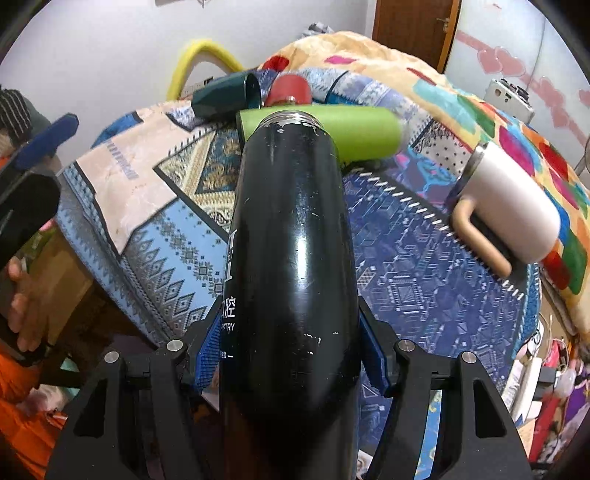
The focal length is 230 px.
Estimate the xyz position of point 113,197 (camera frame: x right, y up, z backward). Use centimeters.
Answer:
(-21.0, 5.7, -21.1)

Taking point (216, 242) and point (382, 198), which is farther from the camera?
point (382, 198)

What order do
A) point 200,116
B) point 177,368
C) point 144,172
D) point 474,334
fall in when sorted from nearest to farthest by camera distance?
1. point 177,368
2. point 474,334
3. point 144,172
4. point 200,116

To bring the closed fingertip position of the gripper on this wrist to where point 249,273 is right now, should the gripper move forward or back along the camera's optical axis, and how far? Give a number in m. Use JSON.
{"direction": "back", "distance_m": 0.040}

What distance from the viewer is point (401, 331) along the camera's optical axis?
0.139 metres

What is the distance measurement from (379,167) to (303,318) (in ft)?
0.683

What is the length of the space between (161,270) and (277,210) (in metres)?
0.122

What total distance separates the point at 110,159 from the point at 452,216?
45.1cm

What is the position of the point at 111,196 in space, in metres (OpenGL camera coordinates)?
(-0.216, 0.059, -0.213)

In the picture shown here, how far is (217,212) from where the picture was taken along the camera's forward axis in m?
0.191

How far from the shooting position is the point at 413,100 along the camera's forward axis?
0.357m

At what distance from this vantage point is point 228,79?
0.750 ft

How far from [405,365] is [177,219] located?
198 millimetres

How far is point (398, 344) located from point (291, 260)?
0.053 m

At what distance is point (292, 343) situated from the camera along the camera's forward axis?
7.4cm

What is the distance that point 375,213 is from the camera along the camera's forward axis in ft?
0.630

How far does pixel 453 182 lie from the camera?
0.222m

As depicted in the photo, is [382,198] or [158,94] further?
[158,94]

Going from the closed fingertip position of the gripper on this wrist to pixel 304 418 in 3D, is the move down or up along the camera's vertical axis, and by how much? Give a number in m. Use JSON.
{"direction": "down", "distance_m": 0.023}

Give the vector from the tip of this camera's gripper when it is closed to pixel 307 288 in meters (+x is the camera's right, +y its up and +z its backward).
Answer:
(0.006, 0.021, 0.047)

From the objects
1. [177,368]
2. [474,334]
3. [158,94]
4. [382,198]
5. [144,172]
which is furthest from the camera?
[158,94]

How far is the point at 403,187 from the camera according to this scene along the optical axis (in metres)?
0.212

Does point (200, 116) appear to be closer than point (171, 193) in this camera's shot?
No

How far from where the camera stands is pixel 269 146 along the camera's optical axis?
0.115 m

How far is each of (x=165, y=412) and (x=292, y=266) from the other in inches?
2.63

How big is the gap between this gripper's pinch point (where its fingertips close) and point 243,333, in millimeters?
53

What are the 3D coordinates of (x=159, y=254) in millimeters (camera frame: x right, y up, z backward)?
(-108, -8, -169)
